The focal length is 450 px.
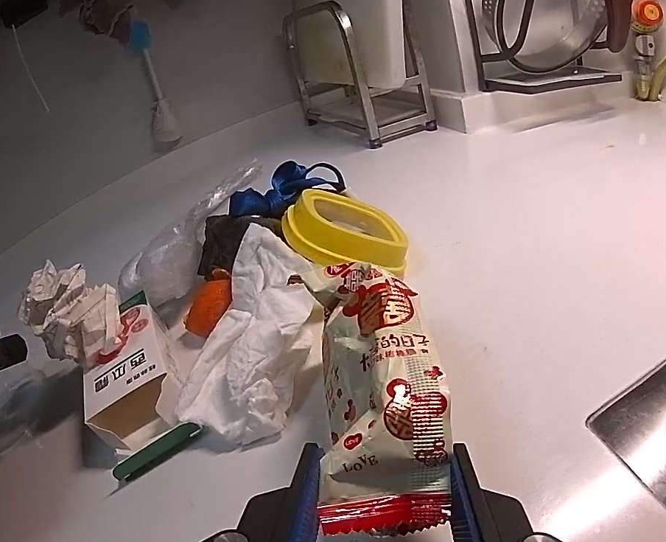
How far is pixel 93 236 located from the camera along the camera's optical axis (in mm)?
537

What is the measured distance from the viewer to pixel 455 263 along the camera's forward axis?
254mm

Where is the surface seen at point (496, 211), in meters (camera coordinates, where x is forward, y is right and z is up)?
(0.296, 0.110, 0.044)

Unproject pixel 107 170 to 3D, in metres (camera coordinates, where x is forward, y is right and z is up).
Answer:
(0.586, -0.323, 0.155)

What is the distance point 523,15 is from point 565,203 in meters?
0.194

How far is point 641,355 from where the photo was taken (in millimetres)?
162

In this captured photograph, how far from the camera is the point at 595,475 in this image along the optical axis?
126 mm

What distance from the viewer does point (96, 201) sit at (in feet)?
1.935

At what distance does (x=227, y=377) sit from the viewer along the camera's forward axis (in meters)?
0.193

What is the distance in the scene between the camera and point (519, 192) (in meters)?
0.312

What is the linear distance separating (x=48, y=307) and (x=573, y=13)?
1.860 ft

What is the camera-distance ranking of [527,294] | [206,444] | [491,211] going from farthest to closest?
[491,211]
[527,294]
[206,444]

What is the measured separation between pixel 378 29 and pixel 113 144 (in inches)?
15.73

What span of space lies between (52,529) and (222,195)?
202 mm

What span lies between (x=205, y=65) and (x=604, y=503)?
0.653 m

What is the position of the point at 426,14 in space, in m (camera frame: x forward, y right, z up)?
(0.430, 0.091, 0.284)

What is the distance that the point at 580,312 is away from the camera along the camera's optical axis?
0.195m

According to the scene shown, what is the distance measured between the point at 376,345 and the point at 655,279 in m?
0.177

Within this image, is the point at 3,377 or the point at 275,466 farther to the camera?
the point at 3,377

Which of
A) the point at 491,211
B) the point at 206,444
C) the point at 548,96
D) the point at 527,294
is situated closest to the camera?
the point at 206,444

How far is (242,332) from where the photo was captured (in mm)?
211

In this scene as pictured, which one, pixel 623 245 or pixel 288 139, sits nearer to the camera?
pixel 623 245
